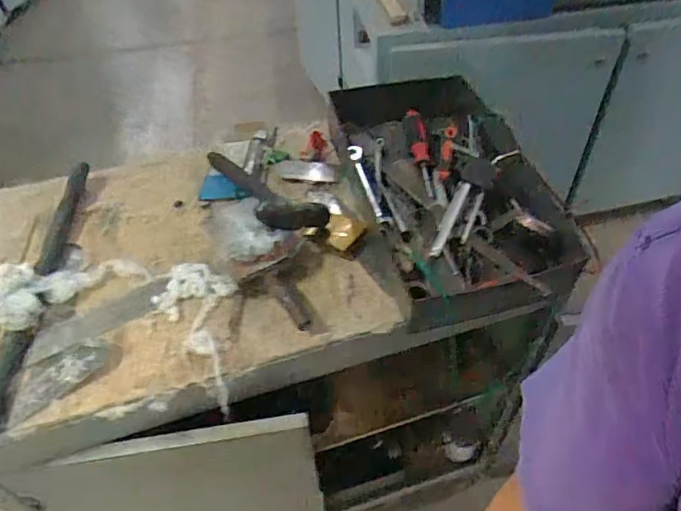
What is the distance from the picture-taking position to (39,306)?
0.67m

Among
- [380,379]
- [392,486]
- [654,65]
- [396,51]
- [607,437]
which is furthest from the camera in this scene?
[654,65]

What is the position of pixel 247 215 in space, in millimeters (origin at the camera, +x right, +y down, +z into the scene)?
(-124, -53, 704)

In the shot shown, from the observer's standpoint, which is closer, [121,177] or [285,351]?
[285,351]

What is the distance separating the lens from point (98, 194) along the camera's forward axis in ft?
2.76

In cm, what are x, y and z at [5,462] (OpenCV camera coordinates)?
(-37.6, 23.2, 60.3)

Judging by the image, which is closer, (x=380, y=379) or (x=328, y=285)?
(x=328, y=285)

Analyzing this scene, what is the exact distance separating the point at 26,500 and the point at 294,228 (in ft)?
1.57

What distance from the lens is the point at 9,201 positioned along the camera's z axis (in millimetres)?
813

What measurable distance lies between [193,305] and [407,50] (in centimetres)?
102.5

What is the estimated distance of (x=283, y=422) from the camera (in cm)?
65.6

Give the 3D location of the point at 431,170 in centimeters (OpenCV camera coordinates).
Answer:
(13.2, -12.3, 75.9)

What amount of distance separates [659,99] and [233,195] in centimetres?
147.8

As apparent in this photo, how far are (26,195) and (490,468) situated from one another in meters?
1.08

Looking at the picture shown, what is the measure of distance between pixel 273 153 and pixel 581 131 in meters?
1.22

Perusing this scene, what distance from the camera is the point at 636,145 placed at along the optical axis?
67.11 inches

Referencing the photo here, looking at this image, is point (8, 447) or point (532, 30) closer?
point (8, 447)

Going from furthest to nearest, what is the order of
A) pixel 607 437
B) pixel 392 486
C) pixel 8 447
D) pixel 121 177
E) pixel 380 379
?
pixel 392 486
pixel 380 379
pixel 121 177
pixel 8 447
pixel 607 437

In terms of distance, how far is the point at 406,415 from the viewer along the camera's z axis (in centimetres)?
98.4

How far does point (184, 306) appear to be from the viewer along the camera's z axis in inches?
26.87

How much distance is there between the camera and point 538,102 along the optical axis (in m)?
1.58

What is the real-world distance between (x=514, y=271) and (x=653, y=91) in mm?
1324

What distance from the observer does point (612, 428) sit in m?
0.32
